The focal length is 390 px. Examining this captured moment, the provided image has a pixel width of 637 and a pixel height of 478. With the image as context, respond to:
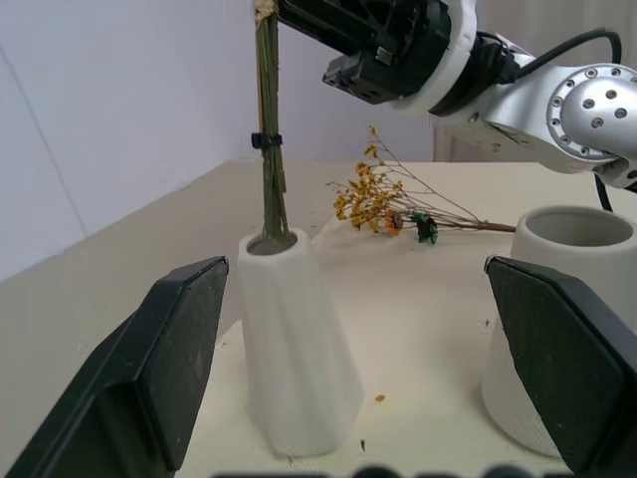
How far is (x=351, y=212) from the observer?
19.37 inches

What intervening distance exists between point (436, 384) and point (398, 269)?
165mm

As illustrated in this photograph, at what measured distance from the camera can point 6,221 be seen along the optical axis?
1.777 feet

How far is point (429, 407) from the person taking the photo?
0.864 ft

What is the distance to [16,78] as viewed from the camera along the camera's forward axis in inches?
20.98

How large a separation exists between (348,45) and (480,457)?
0.247 metres

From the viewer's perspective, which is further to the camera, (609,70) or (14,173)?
(14,173)

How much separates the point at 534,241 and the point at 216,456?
0.229 m

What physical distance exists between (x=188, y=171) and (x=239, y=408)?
0.658 meters

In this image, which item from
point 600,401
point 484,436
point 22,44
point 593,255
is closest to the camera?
point 600,401

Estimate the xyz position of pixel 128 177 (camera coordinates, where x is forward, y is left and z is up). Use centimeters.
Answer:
(70.8, 34.3, 11.5)

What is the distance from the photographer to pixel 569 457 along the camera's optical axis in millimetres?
71

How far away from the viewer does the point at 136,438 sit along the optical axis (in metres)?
0.063

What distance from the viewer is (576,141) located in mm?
228

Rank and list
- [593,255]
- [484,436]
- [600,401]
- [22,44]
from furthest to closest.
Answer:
[22,44] > [484,436] > [593,255] > [600,401]

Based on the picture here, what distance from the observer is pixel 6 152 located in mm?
531

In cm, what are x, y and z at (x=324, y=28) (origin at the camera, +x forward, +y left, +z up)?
(19.9, -0.4, 10.9)

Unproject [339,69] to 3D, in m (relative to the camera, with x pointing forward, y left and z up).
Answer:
(0.231, -0.013, 0.102)

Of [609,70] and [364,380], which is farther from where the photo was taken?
[364,380]

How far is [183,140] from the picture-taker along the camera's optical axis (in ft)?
2.689

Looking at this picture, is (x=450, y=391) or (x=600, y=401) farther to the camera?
(x=450, y=391)

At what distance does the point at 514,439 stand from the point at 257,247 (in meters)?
0.193

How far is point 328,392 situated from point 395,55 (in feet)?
0.644
